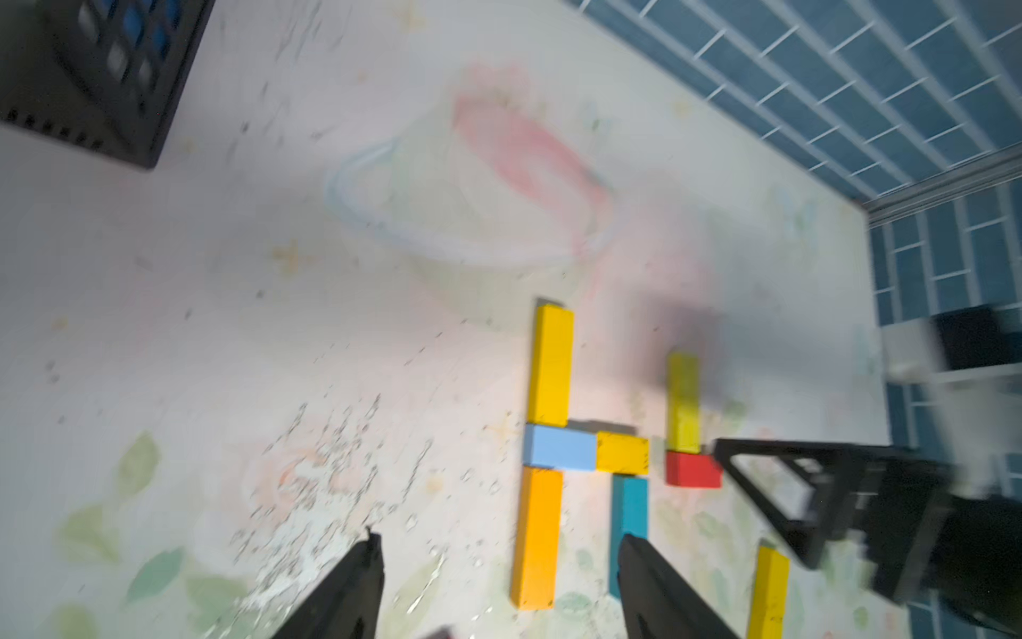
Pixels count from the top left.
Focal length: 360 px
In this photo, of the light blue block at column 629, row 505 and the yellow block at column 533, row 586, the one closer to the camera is the yellow block.
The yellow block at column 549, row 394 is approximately 3.2 cm in width.
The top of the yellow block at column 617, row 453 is 1.5 cm above the work surface.
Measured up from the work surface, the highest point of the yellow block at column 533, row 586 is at 1.5 cm.
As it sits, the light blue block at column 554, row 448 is 1.6 cm tall.
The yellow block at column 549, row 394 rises 1.5 cm from the work surface.
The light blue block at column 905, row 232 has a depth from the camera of 60.0 cm.
